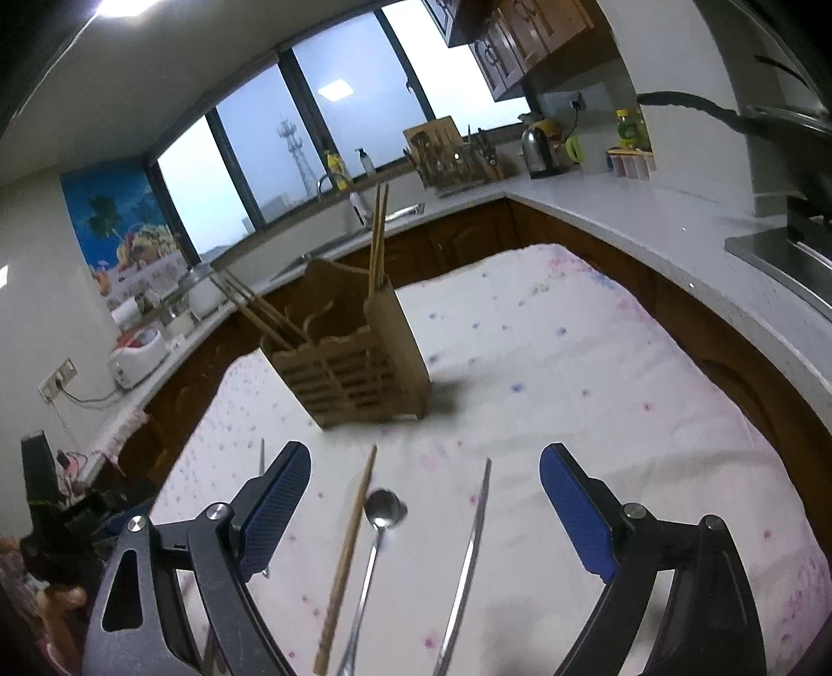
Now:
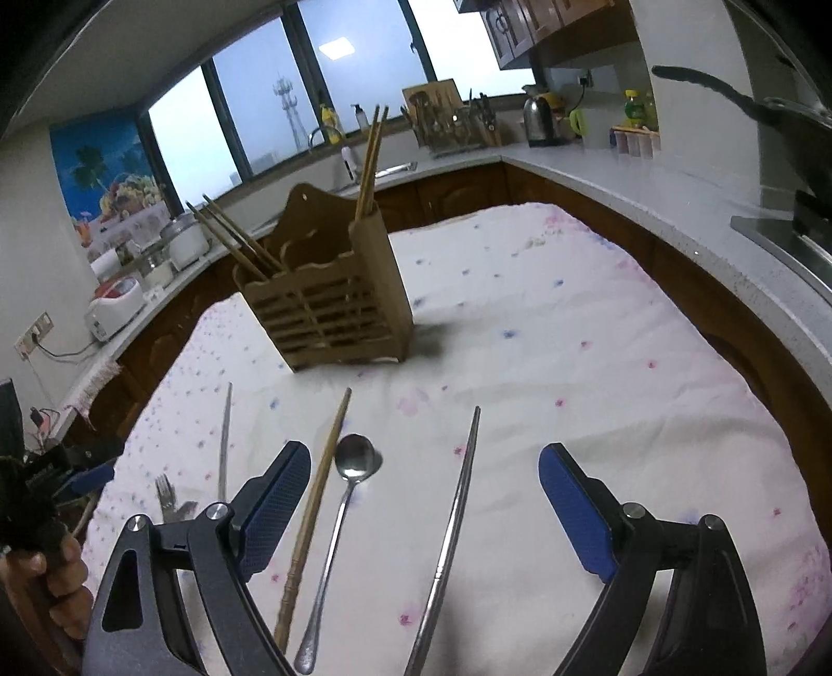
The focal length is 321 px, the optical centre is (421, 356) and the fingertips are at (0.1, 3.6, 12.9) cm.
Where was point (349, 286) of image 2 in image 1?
[368, 356]
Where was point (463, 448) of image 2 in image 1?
[477, 497]
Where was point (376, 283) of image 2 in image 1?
[393, 354]
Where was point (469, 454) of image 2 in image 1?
[482, 502]
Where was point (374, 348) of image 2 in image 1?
[395, 407]
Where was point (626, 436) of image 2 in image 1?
[622, 478]
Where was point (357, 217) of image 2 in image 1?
[370, 293]
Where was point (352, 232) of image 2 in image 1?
[367, 309]
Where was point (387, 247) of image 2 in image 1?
[400, 318]
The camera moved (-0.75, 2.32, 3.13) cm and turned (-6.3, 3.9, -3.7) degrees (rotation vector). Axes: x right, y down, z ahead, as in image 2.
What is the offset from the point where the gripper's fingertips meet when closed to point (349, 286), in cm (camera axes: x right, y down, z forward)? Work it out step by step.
In image 1: (368, 356)
Lens distortion: too large to triangulate
Depth ≈ 26.5 cm
Right of the camera ≈ -6.1 cm
Down from the camera ≈ -6.0 cm
Offset = (right, down, depth) − fingertips = (-6.1, -6.0, 26.5) − (0.1, 3.6, 12.9) = (-6.2, -9.6, 13.6) cm
Would closing now pinch that exact spot? no
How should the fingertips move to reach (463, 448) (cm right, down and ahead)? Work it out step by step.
In image 1: (477, 497)
Lens distortion: too large to triangulate
Depth ≈ 21.6 cm
Right of the camera ≈ 2.9 cm
Down from the camera ≈ 6.4 cm
Offset = (right, down, depth) − fingertips = (2.9, 6.4, 21.6) − (0.1, 3.6, 12.9) = (2.8, 2.8, 8.7) cm
Would closing now pinch that exact spot? no
